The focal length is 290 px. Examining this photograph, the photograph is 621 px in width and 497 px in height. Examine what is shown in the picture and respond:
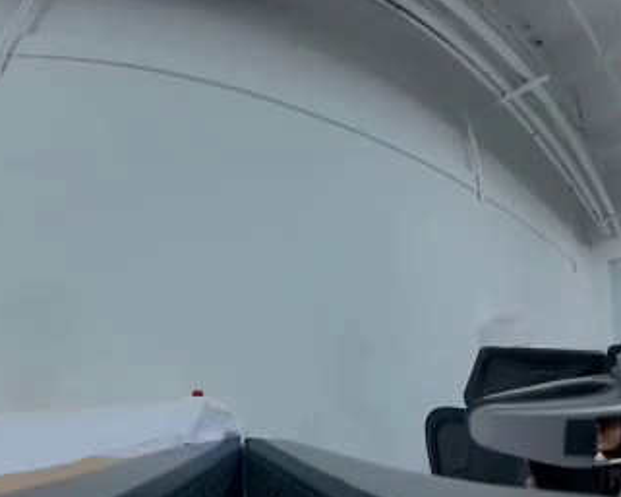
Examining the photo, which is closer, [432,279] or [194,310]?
[194,310]

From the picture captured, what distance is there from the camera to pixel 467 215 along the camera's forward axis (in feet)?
5.98

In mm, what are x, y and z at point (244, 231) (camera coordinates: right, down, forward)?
(-224, -64, 995)

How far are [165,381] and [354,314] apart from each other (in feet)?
2.46

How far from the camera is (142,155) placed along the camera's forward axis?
0.87 meters

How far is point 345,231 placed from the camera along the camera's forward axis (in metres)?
1.24

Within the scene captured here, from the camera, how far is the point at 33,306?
58.2 centimetres

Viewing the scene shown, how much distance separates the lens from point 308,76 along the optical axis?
4.606 feet

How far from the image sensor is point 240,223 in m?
0.99

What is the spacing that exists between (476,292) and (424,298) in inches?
20.95

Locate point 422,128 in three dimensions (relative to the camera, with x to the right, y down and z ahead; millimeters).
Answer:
(706, -749, 1807)

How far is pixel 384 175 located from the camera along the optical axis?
4.802ft

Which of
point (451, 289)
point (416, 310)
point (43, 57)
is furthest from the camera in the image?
point (451, 289)

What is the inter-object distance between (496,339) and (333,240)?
1.16 m

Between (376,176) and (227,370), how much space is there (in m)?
1.10

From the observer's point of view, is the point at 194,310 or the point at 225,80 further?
the point at 225,80

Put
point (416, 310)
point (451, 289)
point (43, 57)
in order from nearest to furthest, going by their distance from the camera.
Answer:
point (43, 57) < point (416, 310) < point (451, 289)

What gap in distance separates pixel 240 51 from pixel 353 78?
641 mm

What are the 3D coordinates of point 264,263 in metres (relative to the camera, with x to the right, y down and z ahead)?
(-0.159, 0.052, 1.002)

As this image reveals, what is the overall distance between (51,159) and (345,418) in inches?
54.78

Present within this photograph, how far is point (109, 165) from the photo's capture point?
80.3 cm

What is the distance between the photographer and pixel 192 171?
3.120 ft

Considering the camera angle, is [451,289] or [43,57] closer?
[43,57]
